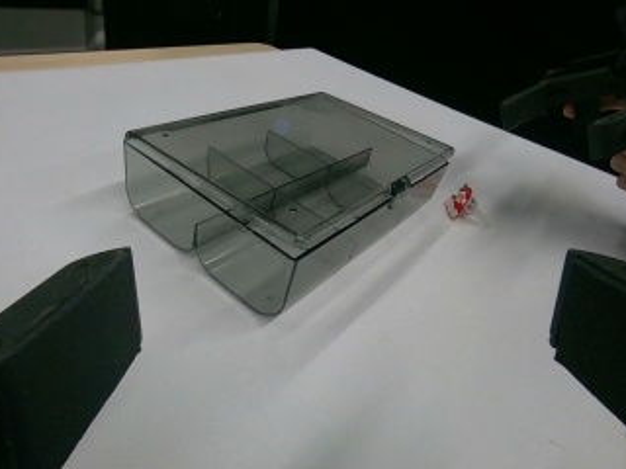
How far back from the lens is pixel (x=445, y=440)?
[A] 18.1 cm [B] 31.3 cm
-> A
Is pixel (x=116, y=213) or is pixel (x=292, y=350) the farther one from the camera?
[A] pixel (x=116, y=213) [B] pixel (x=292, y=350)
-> A
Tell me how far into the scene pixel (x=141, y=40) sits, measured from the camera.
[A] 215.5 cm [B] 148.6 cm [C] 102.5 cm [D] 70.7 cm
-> A
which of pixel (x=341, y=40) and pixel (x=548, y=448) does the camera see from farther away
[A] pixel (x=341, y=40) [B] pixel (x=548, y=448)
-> A
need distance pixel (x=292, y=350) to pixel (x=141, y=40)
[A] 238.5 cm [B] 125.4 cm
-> A
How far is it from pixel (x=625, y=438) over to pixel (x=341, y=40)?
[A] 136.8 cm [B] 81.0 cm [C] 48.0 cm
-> A
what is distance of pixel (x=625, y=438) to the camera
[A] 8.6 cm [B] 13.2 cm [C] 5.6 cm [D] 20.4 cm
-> D
